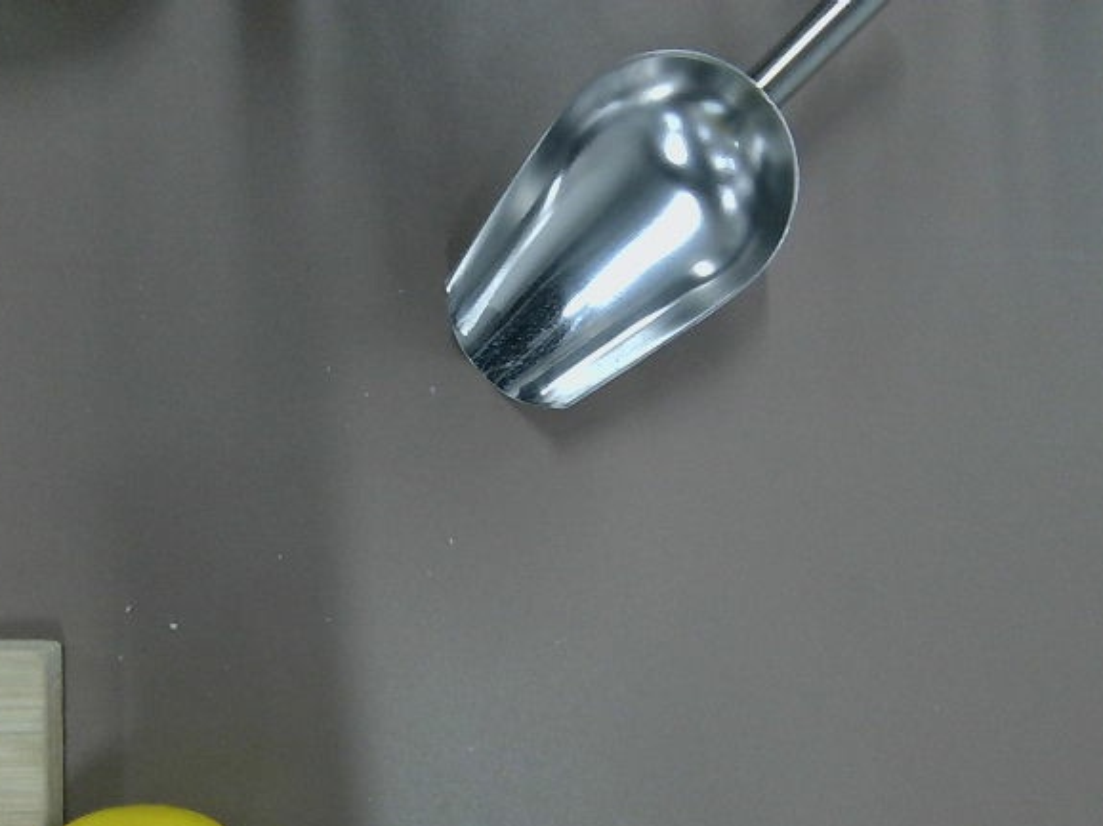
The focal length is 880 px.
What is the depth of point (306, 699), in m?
0.365
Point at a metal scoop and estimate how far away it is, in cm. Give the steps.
Location: (645, 210)
Edge pixels: (569, 107), (774, 253)
Span in pixels = √((774 − 569)² + (253 − 107)²) = 252 px
Physical span ≈ 9.6 cm
Distance = focal length × physical span / span in pixels = 880 × 9.6 / 252 = 33.5 cm
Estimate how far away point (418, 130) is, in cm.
36.6
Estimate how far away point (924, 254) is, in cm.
37.6
